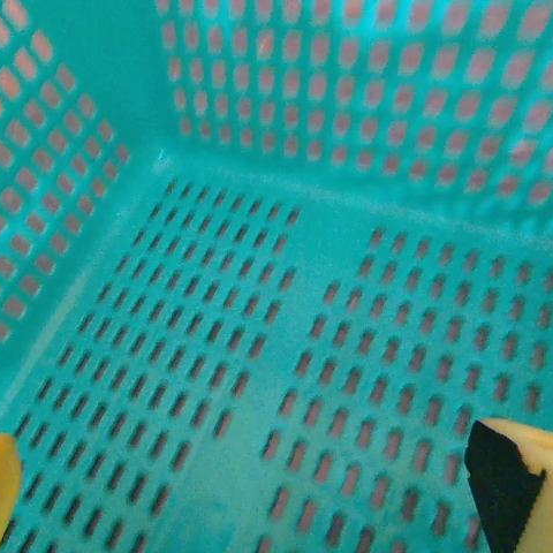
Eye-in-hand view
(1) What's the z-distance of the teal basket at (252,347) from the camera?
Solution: 0.190 metres
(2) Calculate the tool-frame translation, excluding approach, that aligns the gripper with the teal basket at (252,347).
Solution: Right 0.005 metres and down 0.037 metres
